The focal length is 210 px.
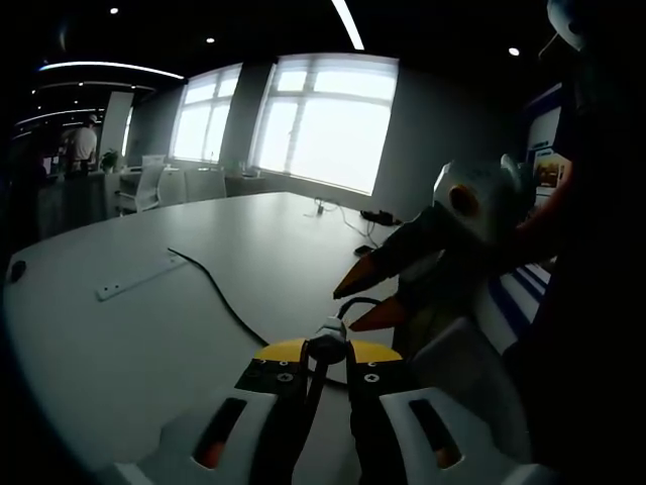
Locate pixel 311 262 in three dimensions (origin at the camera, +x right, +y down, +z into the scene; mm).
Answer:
(-53, 59, 725)

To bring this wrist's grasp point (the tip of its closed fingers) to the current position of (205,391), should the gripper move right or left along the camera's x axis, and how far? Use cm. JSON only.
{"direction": "left", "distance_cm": 18.1}

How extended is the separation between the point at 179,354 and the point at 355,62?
309.6 cm

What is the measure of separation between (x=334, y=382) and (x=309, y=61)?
3.385 metres

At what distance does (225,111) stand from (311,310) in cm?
376.8

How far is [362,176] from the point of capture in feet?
7.689

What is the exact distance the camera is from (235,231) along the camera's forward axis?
83.0cm

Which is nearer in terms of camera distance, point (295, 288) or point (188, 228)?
point (295, 288)

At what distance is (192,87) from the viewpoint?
10.012ft

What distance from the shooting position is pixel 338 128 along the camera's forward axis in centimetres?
230.3

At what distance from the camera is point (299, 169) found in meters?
2.629

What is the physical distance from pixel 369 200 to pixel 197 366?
2242 mm

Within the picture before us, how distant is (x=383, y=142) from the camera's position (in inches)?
84.61

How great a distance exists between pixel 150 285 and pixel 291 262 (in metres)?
0.441

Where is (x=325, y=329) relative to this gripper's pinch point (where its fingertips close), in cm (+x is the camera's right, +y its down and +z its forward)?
(-0.4, -0.6, 1.0)

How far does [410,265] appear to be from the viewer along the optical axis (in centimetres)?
18.9

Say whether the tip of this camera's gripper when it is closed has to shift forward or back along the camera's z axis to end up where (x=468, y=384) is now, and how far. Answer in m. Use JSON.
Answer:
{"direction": "forward", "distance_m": 0.085}

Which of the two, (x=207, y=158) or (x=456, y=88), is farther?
(x=207, y=158)

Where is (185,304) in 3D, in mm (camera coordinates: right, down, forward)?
(-305, 129, 373)

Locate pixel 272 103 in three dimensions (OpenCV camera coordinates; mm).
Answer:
(-799, -2055, 2547)

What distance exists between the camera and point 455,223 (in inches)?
6.37

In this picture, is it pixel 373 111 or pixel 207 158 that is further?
pixel 207 158

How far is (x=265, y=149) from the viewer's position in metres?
2.754

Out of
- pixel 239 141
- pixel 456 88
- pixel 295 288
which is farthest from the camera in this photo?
pixel 239 141

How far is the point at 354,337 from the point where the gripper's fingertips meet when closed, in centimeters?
33.3

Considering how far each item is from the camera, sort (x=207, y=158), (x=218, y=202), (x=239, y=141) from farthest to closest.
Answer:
(x=207, y=158), (x=239, y=141), (x=218, y=202)

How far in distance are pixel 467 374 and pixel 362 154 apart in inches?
94.75
